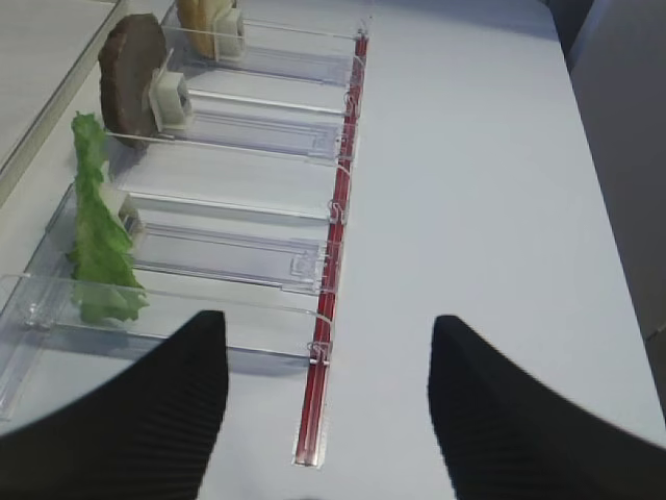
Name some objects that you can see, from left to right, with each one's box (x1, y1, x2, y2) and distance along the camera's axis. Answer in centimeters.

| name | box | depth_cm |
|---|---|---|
| clear acrylic rack | [37, 188, 340, 295] | 34.2 |
| green lettuce leaf | [69, 114, 147, 323] | 25.7 |
| white plastic block | [149, 69, 193, 131] | 36.7 |
| clear acrylic rack | [160, 95, 355, 161] | 41.5 |
| clear acrylic rack | [162, 5, 364, 115] | 46.6 |
| white plastic block | [213, 7, 245, 60] | 42.5 |

